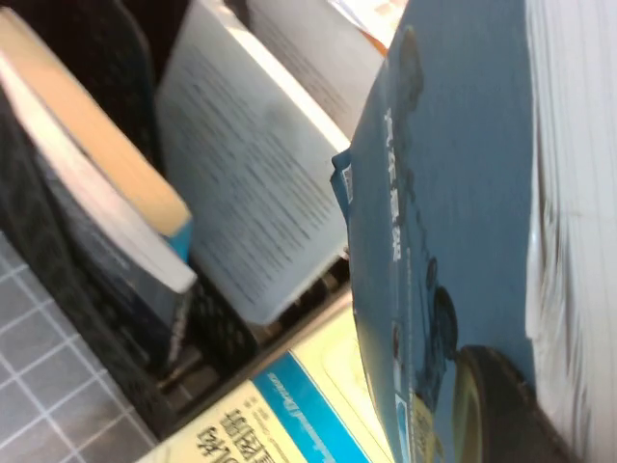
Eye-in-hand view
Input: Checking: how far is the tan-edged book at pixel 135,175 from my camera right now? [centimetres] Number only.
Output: 32.4
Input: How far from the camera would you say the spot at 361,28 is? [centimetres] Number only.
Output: 43.7
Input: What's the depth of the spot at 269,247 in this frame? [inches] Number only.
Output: 18.9
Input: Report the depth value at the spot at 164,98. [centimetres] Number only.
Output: 48.5
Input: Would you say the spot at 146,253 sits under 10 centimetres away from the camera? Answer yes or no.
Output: No.
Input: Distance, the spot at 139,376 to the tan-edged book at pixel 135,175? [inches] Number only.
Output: 7.4
